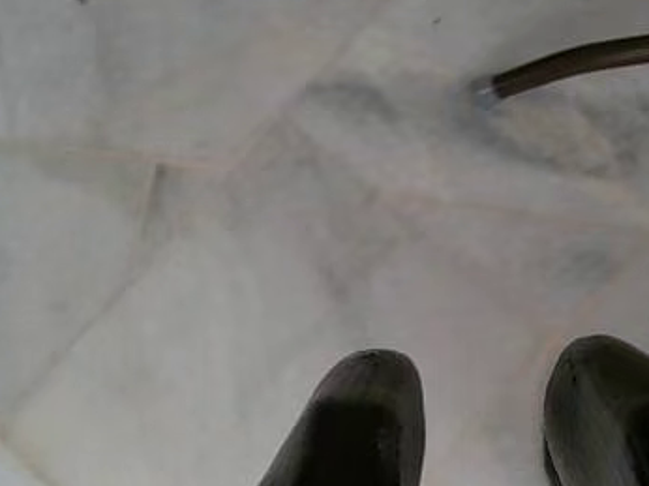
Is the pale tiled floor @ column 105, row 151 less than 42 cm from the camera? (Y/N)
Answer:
N.
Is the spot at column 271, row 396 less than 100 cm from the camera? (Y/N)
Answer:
Y.
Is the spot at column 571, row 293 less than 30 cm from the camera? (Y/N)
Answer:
N.
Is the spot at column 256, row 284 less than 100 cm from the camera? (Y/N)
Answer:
Y.
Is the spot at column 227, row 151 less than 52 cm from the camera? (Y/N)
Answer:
N.
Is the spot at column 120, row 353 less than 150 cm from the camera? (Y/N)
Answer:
Y.
